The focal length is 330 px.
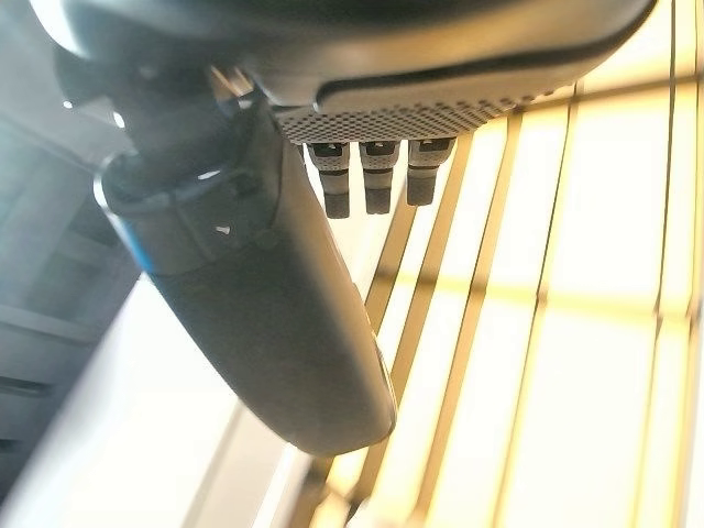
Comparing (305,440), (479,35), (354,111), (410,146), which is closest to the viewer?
(479,35)

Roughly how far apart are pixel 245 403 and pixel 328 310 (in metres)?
0.032

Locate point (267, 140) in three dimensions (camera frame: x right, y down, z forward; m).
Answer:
(-0.012, -0.020, 0.050)

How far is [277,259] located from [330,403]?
4.4 cm

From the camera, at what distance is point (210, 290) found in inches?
2.26

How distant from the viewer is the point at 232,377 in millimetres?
71

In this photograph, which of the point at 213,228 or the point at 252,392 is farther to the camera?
the point at 252,392

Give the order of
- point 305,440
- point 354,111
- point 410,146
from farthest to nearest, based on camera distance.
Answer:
point 410,146, point 305,440, point 354,111

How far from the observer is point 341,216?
17.4 centimetres

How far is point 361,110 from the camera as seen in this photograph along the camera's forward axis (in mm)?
62

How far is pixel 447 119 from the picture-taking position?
0.069 meters

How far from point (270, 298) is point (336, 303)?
1.4cm

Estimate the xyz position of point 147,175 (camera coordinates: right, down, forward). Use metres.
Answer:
(-0.030, -0.015, 0.049)

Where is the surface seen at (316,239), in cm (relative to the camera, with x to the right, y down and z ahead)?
(-0.6, -0.7, 6.2)

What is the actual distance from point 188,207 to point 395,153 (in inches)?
4.59

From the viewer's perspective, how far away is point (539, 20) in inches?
1.62

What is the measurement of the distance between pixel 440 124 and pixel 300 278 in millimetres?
45

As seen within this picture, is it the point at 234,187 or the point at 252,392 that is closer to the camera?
the point at 234,187

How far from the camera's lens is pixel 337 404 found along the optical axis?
0.084 m

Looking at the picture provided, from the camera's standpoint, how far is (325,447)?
95 mm

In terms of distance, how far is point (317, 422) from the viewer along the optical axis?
86 millimetres
